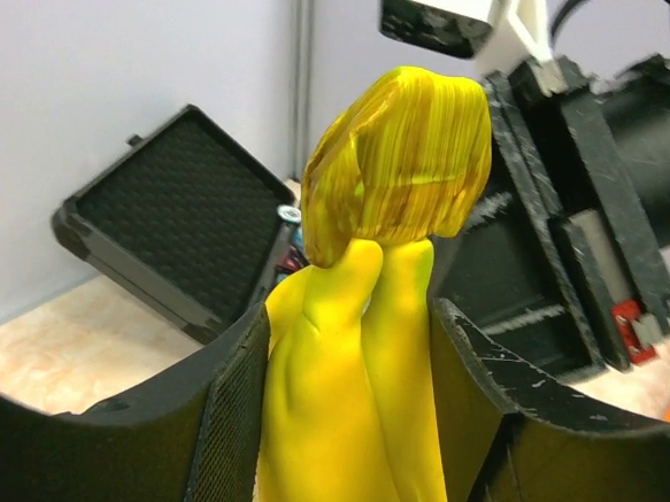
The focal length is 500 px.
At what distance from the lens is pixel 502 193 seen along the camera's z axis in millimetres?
156

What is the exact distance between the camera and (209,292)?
545 millimetres

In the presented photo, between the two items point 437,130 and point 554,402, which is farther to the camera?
point 437,130

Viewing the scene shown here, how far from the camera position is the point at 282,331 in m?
0.131

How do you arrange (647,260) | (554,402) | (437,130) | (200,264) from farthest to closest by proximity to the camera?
(200,264), (647,260), (437,130), (554,402)

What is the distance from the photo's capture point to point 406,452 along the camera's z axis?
12.7 cm

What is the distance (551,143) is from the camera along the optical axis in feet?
0.498

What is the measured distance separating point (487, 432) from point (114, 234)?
19.04 inches

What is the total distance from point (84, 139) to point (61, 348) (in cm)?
25.5

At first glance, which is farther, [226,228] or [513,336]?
[226,228]

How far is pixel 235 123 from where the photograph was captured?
83.7cm

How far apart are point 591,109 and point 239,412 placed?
12.5 centimetres

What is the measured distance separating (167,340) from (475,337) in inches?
20.73

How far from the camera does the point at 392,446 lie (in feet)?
0.417

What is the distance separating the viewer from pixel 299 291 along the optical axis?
5.19 inches

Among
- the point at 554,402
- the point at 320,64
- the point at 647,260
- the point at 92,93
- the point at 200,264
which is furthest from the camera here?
the point at 320,64

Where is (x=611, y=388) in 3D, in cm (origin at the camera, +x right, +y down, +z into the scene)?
(31.8, 15.9, 55.6)

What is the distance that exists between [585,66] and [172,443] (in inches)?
29.49

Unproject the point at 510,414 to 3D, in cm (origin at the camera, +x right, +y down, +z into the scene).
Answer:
(2.6, 2.4, 7.2)

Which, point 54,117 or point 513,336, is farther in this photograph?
point 54,117

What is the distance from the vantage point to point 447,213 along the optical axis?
12.3 centimetres

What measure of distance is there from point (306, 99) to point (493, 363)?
0.897 meters

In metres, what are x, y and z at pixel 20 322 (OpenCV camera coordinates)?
(-0.368, 0.083, 0.590)
